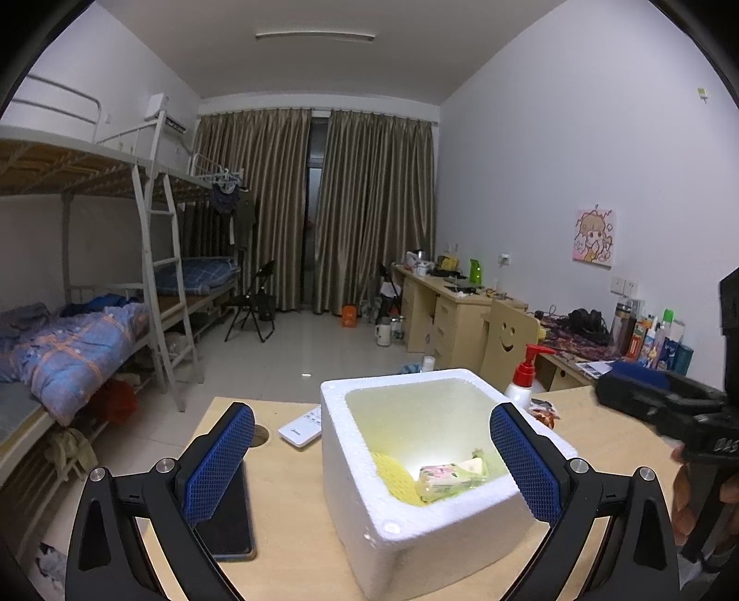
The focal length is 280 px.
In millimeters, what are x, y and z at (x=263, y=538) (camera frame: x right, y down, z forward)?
(-116, 233, 224)

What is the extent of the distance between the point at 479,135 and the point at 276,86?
8.652ft

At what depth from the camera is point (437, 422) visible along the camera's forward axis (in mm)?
304

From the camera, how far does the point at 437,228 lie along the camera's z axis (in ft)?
11.268

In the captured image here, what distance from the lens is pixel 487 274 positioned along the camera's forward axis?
7.499ft

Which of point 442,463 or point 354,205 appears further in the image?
point 354,205

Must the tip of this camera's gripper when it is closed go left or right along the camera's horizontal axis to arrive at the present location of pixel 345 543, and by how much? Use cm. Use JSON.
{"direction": "left", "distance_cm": 2.3}

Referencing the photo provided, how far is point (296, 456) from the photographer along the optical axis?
1.192 ft

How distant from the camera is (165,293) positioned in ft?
7.306

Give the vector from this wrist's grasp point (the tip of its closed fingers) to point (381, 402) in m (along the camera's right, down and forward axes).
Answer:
(0.010, 0.045, 0.145)

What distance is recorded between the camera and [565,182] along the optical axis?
1.286 meters

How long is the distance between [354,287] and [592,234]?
2.838 m

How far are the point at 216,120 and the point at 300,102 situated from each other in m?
1.185

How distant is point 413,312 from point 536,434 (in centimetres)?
249.9

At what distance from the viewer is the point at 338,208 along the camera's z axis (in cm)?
331.0

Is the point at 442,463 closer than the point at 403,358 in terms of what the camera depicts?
Yes

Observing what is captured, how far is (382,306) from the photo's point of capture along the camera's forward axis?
3189mm

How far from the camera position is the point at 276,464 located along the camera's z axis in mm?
342

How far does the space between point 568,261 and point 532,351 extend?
146.8 centimetres

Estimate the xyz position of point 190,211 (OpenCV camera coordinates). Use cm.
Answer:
(-238.8, -146.3, 300.7)

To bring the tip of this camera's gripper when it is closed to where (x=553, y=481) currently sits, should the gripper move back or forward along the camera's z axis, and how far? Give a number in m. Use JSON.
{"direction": "back", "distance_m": 0.072}

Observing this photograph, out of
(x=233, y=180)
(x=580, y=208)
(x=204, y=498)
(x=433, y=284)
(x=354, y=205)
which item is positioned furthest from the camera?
(x=354, y=205)

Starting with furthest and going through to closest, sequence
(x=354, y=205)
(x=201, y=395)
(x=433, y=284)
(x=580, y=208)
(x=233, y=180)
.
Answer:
(x=354, y=205) → (x=233, y=180) → (x=433, y=284) → (x=201, y=395) → (x=580, y=208)

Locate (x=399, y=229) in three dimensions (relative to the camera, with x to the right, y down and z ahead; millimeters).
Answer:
(355, -1185, 3506)

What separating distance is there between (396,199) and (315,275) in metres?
1.417

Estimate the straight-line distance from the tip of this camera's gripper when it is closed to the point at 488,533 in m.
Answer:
0.147

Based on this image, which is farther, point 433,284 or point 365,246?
point 365,246
